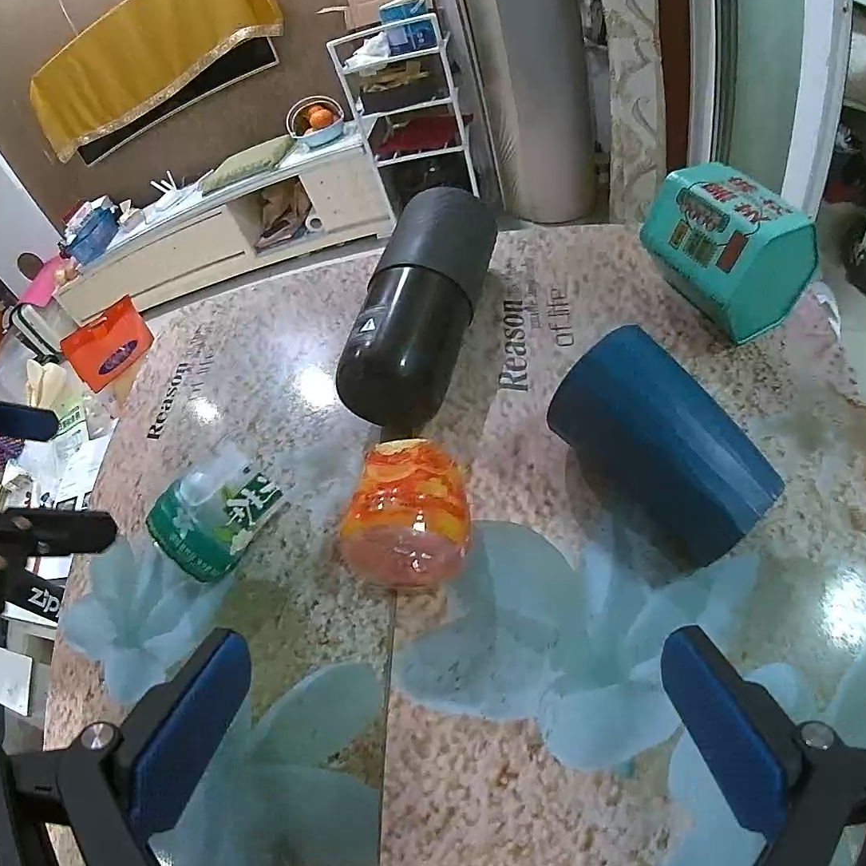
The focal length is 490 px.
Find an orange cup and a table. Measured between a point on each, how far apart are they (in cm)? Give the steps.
Orange cup: at (408, 514), depth ~ 21.7 cm
Table: at (519, 785), depth ~ 20.8 cm
Difference in the image plane ~ 14.4 cm
Depth difference = 21.7 - 20.8 = 0.9 cm
Straight-line distance = sqrt(difference in the image plane**2 + depth difference**2) = sqrt(14.4**2 + 0.9**2) = 14.4 cm
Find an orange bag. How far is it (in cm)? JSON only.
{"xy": [108, 350], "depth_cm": 71.0}
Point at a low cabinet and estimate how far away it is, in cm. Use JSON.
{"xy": [216, 235], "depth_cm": 155.3}
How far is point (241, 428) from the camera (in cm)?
35.2
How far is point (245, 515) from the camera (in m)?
0.266
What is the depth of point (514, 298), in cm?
35.1
